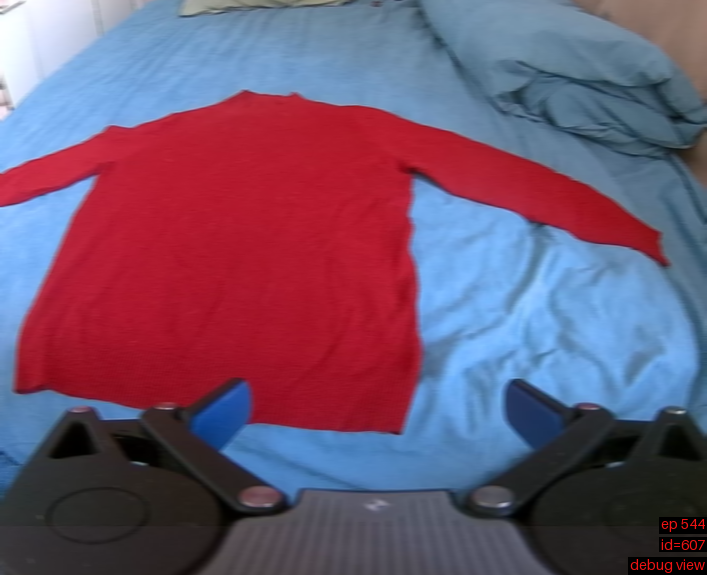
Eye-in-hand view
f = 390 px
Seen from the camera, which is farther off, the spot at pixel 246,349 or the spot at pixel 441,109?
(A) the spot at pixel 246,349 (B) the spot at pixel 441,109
(B) the spot at pixel 441,109
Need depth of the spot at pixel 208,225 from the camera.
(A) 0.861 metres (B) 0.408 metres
(B) 0.408 metres
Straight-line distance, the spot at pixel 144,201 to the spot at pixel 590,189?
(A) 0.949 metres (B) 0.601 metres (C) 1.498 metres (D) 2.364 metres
(B) 0.601 metres
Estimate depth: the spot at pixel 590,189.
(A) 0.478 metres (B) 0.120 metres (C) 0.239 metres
(A) 0.478 metres
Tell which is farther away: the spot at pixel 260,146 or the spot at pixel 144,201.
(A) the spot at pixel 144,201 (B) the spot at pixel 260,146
(B) the spot at pixel 260,146
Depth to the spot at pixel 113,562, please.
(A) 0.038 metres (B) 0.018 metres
(A) 0.038 metres
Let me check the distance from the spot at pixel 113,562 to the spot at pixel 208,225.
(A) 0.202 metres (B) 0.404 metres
(B) 0.404 metres
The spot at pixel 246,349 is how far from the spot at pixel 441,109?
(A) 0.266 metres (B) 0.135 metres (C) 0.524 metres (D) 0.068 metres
(C) 0.524 metres
